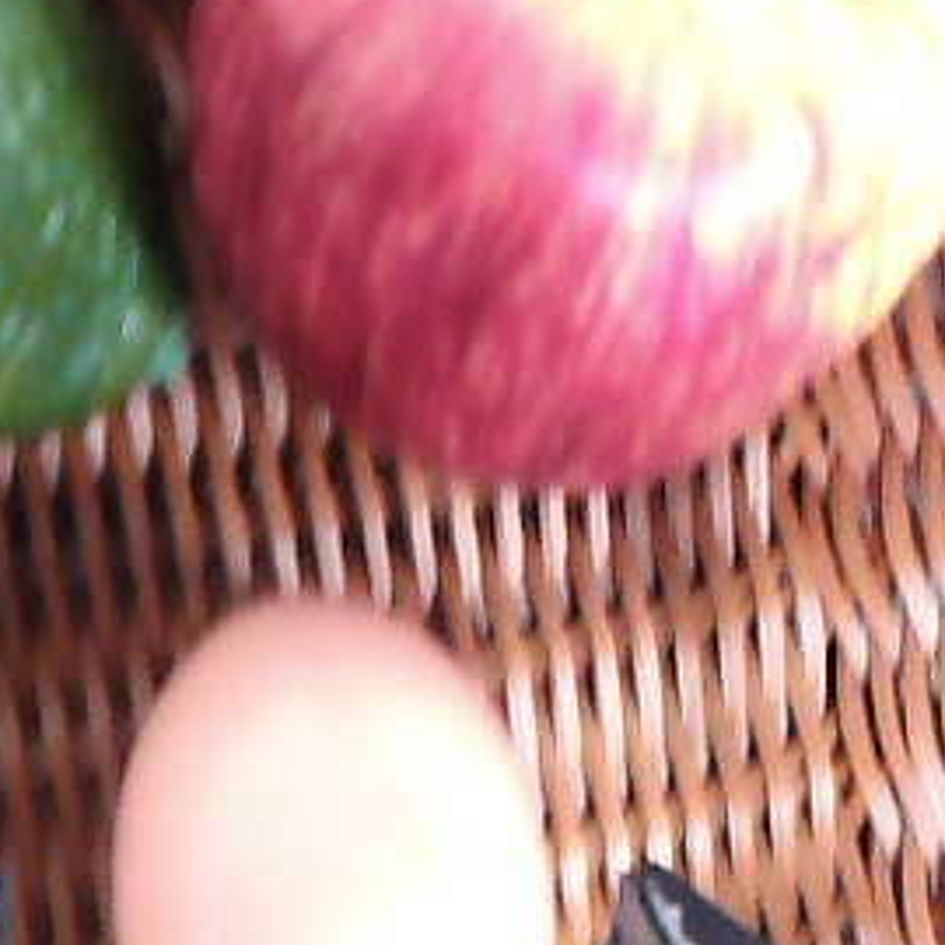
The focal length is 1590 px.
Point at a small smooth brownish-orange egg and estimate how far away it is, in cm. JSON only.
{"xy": [334, 915], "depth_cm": 14.3}
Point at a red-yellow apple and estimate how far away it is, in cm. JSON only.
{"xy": [607, 15], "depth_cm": 11.6}
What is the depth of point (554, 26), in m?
0.115
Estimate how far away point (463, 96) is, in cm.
11.6
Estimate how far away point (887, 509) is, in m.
0.178
